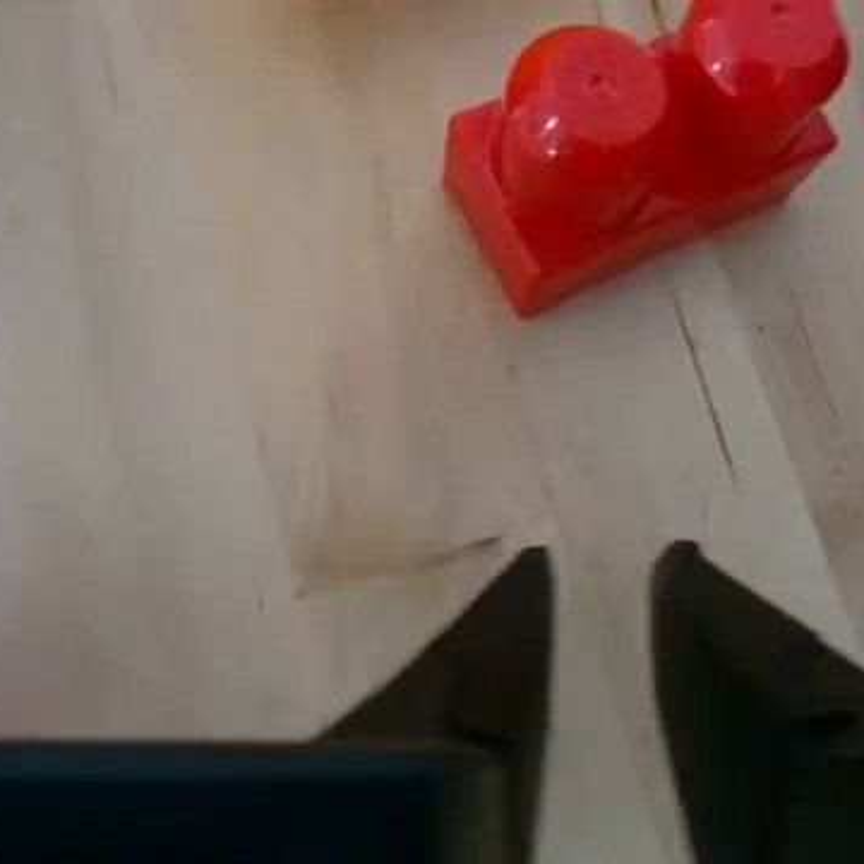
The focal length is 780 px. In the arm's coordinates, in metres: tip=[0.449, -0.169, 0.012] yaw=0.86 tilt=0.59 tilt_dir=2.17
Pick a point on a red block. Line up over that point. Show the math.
Red block: pixel (642, 142)
Spot straight below the gripper: (562, 581)
Gap right in the picture ≈ 0.005 m
Gap up in the picture ≈ 0.061 m
Picture right, in the arm's axes = (cos(yaw), sin(yaw)) = (cos(0.86), sin(0.86)) = (0.652, 0.758)
Picture up, in the arm's axes = (-sin(yaw), cos(yaw)) = (-0.758, 0.652)
Move = gap right · picture right + gap up · picture up = 0.005 · (0.652, 0.758) + 0.061 · (-0.758, 0.652) = (-0.043, 0.044) m
New position = tip + move = (0.449, -0.169) + (-0.043, 0.044) = (0.406, -0.125) m
Length of the move = √((-0.043)² + 0.044²) = 0.062 m
Lined up before moving (within 0.02 m)? 0.062 ≥ 0.02, so no
